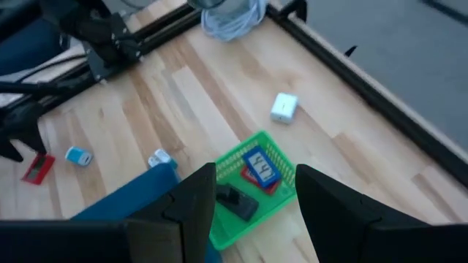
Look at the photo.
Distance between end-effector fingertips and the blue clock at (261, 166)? Distance from the claw tips to the blue clock at (261, 166) is estimated at 27.3 cm.
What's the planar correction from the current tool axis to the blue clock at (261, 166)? In the gripper frame, pointing the fingers straight at the blue clock at (261, 166) calls for a shift of 3.1 cm right and 12.6 cm down.
